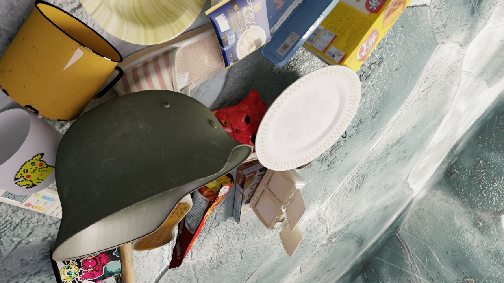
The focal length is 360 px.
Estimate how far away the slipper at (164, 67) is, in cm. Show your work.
Opposite edges: (85, 110), (223, 58)
Real size across the line of sight ≈ 22.0 cm
Apparent size = √((223 − 85)² + (110 − 58)²) = 147 px
Distance = focal length × real size ÷ apparent size = 360 × 22.0 ÷ 147 = 53.9 cm
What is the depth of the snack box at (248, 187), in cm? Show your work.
Opposite edges: (255, 159), (239, 225)
Real size across the line of sight ≈ 16.7 cm
Apparent size = √((255 − 239)² + (225 − 159)²) = 68 px
Distance = focal length × real size ÷ apparent size = 360 × 16.7 ÷ 68 = 88.4 cm
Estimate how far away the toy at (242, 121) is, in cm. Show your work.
Opposite edges: (226, 107), (252, 145)
Real size across the line of sight ≈ 8.9 cm
Apparent size = √((252 − 226)² + (145 − 107)²) = 46 px
Distance = focal length × real size ÷ apparent size = 360 × 8.9 ÷ 46 = 69.7 cm
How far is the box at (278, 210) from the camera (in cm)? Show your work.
Opposite edges: (290, 169), (290, 256)
Real size across the line of sight ≈ 19.0 cm
Apparent size = 256 − 169 = 87 px
Distance = focal length × real size ÷ apparent size = 360 × 19.0 ÷ 87 = 78.6 cm
